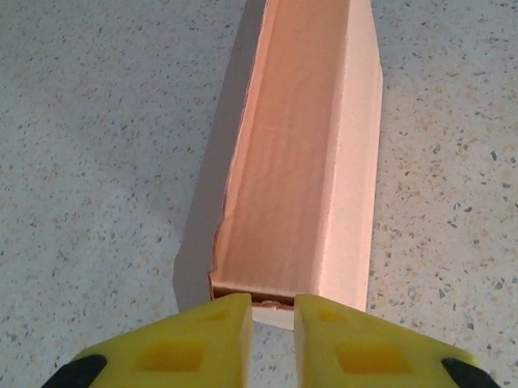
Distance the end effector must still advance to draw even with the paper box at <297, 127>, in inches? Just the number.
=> 2.0
